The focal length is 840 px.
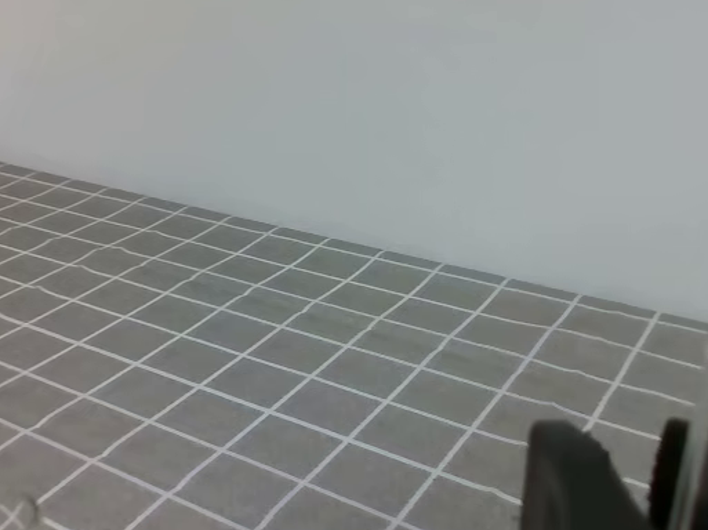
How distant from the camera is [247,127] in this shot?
655 mm

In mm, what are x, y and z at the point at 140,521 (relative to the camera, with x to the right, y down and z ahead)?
(-92, 110, 352)

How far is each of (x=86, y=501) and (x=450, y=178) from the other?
327mm

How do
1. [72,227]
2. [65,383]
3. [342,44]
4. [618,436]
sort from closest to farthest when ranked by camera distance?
1. [618,436]
2. [65,383]
3. [342,44]
4. [72,227]

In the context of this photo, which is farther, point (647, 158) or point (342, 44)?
point (342, 44)

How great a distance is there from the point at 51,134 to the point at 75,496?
0.498 m

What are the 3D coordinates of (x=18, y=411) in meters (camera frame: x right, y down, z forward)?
(-0.175, 0.077, 0.427)

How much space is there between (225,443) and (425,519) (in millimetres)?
107

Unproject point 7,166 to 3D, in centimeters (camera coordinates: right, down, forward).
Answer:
(-34.1, -9.7, 82.0)

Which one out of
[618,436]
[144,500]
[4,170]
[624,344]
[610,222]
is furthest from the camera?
[4,170]

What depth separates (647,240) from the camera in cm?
52.6

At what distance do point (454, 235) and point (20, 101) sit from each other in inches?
17.69

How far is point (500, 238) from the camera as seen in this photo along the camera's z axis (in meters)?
0.577

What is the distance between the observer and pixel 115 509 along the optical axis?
359mm

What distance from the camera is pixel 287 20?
0.600 metres

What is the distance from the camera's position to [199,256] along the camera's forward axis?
2.020ft

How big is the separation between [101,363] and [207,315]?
0.080 meters

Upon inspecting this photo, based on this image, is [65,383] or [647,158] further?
[647,158]

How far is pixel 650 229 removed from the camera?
1.715ft

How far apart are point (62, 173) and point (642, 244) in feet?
1.733

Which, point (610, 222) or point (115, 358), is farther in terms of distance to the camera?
point (610, 222)

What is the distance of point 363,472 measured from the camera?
38.3 centimetres

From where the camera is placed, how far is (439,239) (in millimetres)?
602
